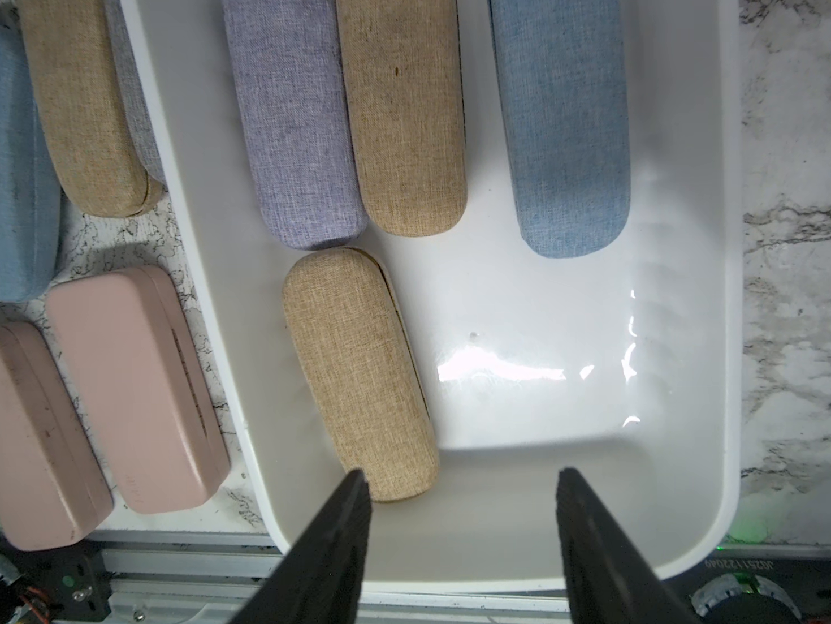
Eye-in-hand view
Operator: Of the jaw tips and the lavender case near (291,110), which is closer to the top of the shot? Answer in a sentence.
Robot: The lavender case near (291,110) is closer to the top edge than the jaw tips.
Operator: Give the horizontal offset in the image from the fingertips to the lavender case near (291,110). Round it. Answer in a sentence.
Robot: Lining my fingers up with the lavender case near (291,110) takes a sideways move of 9cm to the left.
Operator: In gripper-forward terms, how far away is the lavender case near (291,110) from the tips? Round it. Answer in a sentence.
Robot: The approach-axis offset between the TCP and the lavender case near (291,110) is 15cm.
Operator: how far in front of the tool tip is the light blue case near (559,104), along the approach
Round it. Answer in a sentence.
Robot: The fingertips would come level with the light blue case near (559,104) after a forward move of 14cm.
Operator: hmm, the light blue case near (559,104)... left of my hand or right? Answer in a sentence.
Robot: To grasp the light blue case near (559,104), the jaws have to slide right.
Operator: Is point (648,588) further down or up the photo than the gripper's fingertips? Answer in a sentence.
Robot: Point (648,588) is further down in the photo.
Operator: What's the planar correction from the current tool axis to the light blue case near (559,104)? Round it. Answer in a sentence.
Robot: Aligning the claw with the light blue case near (559,104) in the tool frame takes 4cm to the right and 8cm up.
